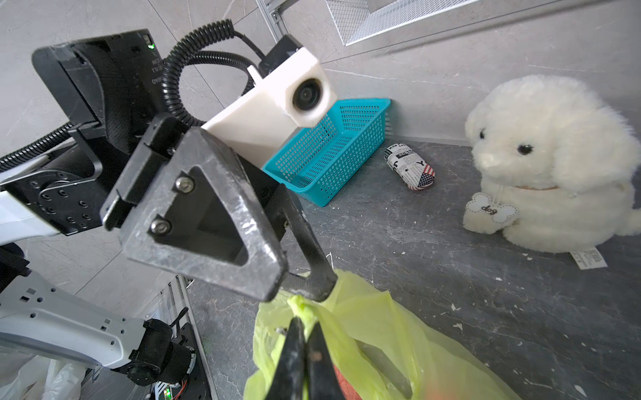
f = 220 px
Depth to the point at [560, 262], please.
[A] 30.7 centimetres
[B] 14.1 centimetres
[C] 6.5 centimetres
-> [A]
In this picture, how far from the camera is the point at [455, 272]?
[A] 36.1 centimetres
[B] 74.0 centimetres
-> [A]
Next, the distance between the point at [506, 71] and the point at [330, 350].
[A] 99.1 centimetres
[B] 186.0 centimetres
[C] 52.8 centimetres
-> [C]
Distance from camera: which is greater, the point at [466, 328] or the point at [94, 45]?
[A] the point at [94, 45]
[B] the point at [466, 328]
-> [B]
distance from camera to the point at [330, 350]?
[A] 5.9 centimetres
[B] 12.2 centimetres
-> [B]
Can you tell me whether the point at [209, 88] or the point at [506, 71] is closer to the camera?
[A] the point at [506, 71]
[B] the point at [209, 88]
-> [A]
